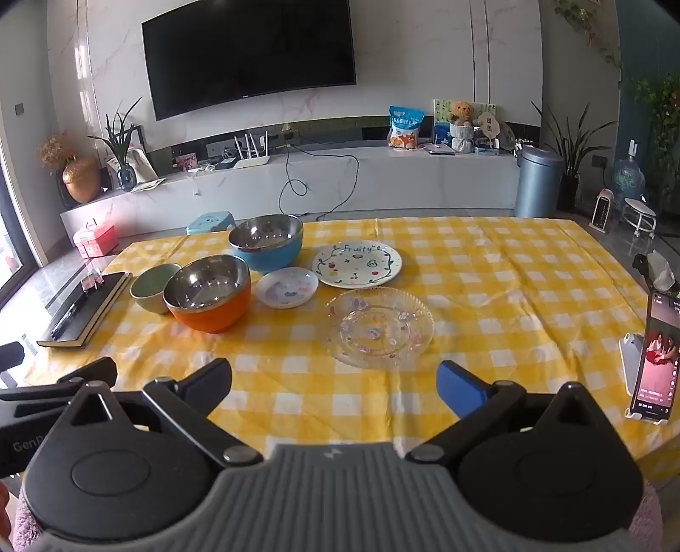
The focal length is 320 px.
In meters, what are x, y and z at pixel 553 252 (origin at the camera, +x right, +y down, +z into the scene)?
(0.416, -0.064, 0.500)

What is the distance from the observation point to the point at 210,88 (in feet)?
4.532

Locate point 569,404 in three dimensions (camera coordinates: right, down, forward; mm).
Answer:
(67, 34, 68)

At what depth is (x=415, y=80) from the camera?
141.3 centimetres

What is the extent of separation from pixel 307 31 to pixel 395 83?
0.547 metres

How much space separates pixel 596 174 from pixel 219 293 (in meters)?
2.458

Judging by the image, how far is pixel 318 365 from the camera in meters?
0.355

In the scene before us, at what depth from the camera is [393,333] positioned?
1.262ft

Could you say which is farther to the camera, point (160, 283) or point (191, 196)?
point (191, 196)

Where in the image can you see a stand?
[630,361]

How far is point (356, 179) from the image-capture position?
153.9 cm

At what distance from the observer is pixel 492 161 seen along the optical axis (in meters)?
1.435

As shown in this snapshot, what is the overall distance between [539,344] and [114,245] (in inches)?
84.39

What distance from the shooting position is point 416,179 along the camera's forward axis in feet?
4.996

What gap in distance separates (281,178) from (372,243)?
3.769 ft

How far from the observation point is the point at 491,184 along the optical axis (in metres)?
1.504

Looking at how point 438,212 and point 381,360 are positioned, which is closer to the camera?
point 381,360
